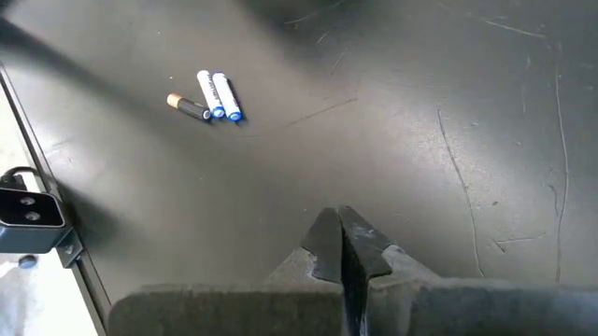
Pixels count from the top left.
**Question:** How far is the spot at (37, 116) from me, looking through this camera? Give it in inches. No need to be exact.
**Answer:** 13

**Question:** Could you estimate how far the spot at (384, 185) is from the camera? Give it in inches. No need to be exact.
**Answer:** 7

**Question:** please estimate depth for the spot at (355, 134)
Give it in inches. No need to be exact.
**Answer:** 8

